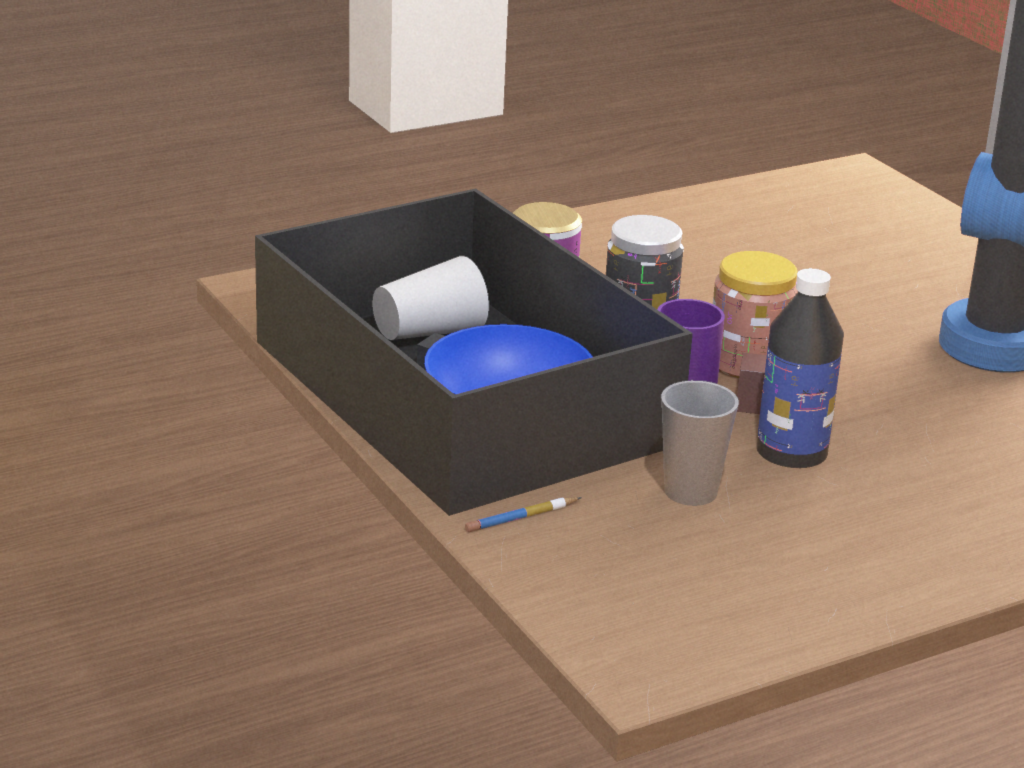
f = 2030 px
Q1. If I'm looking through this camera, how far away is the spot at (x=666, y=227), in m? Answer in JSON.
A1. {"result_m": 2.05}

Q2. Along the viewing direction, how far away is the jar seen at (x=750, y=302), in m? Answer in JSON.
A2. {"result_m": 2.02}

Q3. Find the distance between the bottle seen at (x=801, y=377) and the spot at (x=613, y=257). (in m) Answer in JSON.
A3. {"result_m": 0.27}

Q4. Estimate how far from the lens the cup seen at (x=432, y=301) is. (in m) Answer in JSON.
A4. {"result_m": 2.06}

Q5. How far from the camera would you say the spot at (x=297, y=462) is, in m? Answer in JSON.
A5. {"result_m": 3.39}

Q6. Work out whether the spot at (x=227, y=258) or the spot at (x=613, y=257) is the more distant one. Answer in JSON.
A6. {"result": "spot at (x=227, y=258)"}

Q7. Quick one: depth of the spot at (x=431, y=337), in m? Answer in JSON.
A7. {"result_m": 2.04}

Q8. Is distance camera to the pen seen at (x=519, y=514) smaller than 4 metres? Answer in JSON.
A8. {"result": true}

